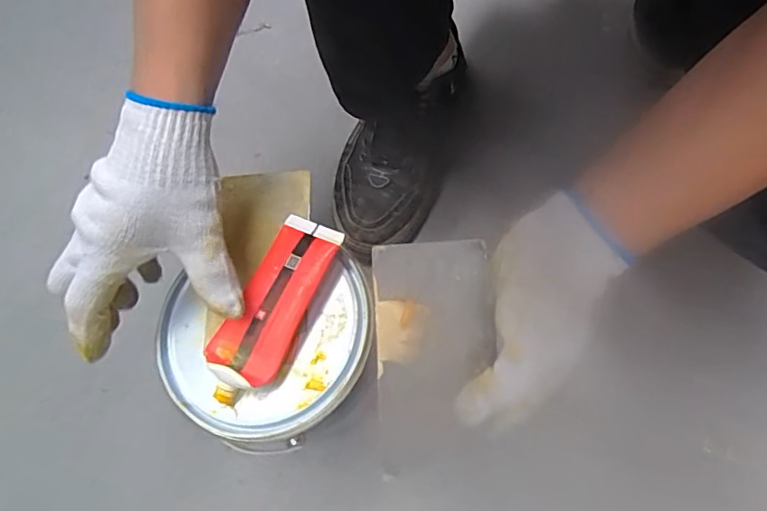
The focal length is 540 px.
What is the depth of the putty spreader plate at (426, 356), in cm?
32.9
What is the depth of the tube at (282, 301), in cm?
37.7
